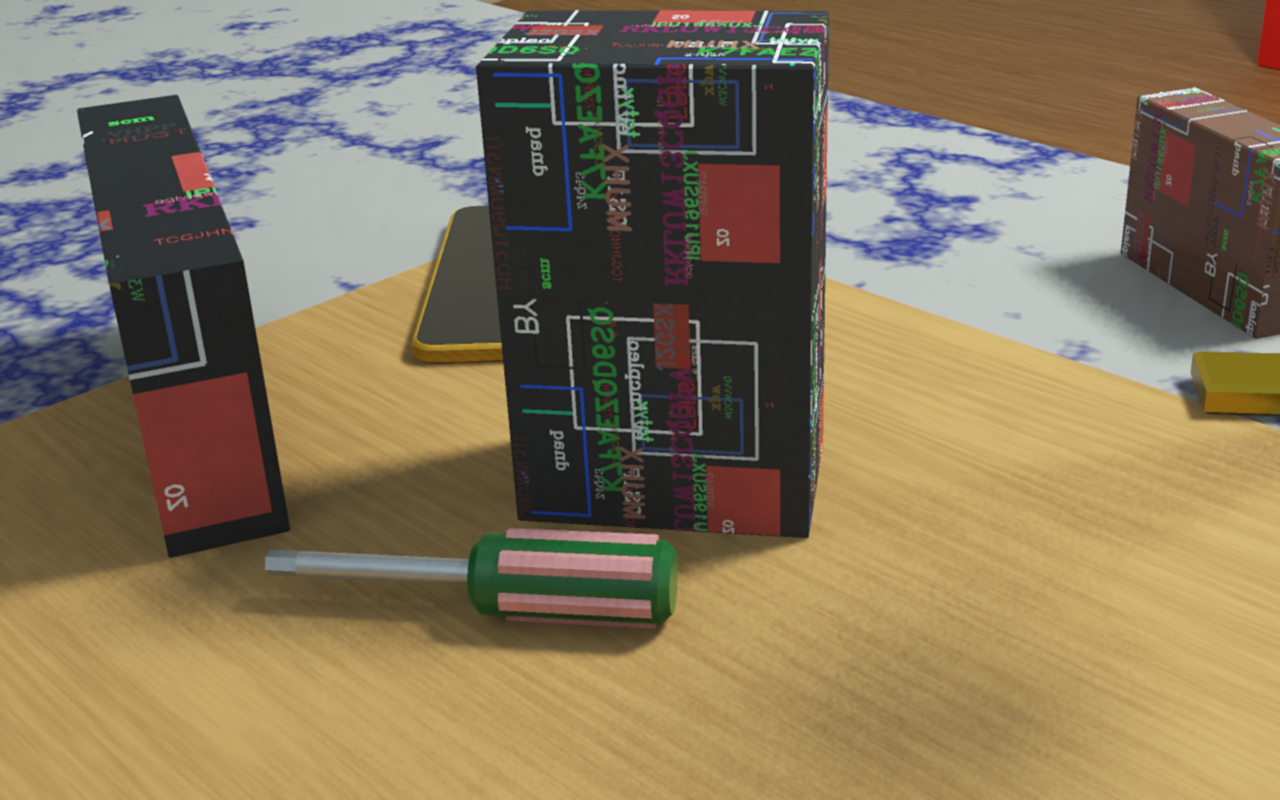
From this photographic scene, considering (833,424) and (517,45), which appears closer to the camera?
(517,45)

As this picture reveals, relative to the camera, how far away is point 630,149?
44.6 centimetres

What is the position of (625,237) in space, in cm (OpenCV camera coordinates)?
(-0.4, -4.7, 45.9)

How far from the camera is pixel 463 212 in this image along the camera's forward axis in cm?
74.1

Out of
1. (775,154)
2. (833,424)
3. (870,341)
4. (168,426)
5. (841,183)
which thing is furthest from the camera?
(841,183)

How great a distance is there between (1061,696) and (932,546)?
78mm

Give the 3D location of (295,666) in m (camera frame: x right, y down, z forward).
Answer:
(-0.099, 0.076, 0.450)

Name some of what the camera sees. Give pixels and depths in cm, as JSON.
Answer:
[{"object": "screwdriver", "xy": [527, 575], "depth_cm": 45.0}]

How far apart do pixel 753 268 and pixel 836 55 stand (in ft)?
9.445

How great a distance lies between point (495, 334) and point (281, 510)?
0.462ft

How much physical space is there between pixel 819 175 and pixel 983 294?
20.9 cm

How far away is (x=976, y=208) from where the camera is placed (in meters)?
0.741

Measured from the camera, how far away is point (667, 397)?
0.482 meters

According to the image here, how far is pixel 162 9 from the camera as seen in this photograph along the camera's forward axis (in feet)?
3.800

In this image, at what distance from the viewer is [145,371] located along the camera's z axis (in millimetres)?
473

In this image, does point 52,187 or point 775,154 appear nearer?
point 775,154

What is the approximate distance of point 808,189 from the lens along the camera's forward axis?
0.442 meters

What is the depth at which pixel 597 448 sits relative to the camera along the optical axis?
1.624 ft
